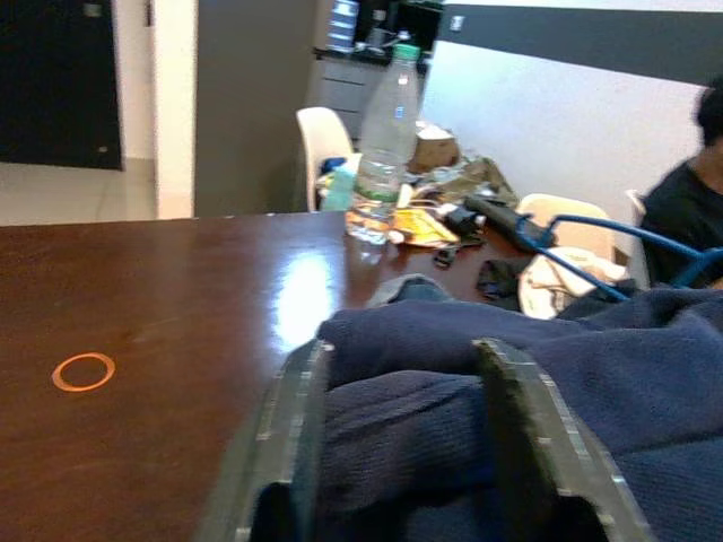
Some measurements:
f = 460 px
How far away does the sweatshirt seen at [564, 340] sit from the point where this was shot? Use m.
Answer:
0.125 m
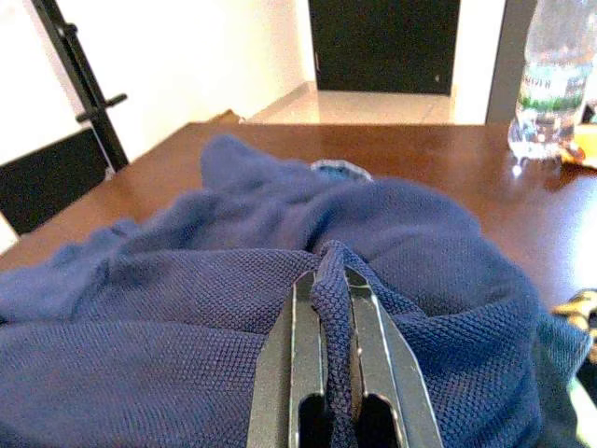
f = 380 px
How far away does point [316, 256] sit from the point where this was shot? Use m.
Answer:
0.130 m
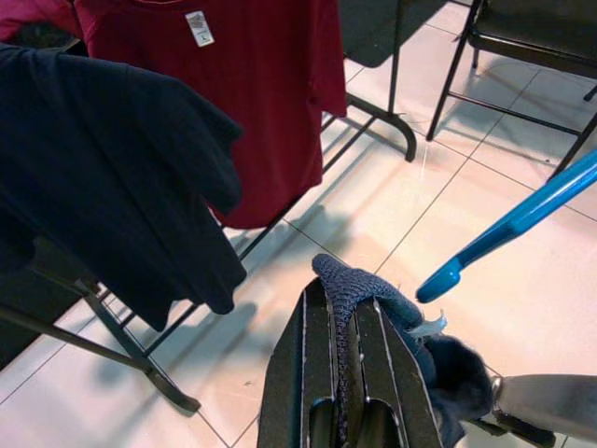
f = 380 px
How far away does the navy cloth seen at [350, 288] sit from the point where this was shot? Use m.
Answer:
0.094 m
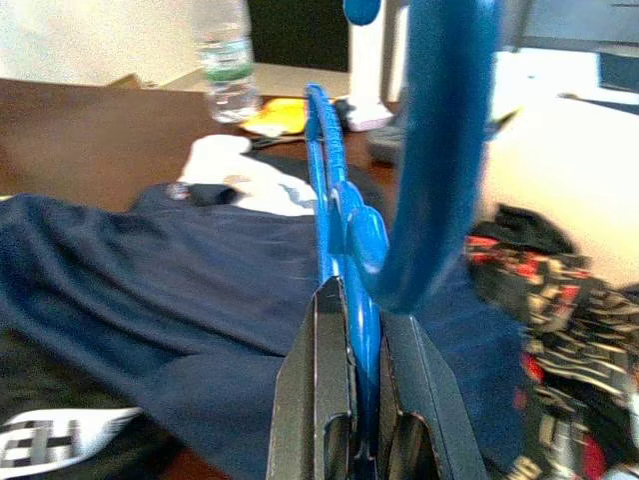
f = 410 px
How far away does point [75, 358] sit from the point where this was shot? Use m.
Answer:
0.226 m
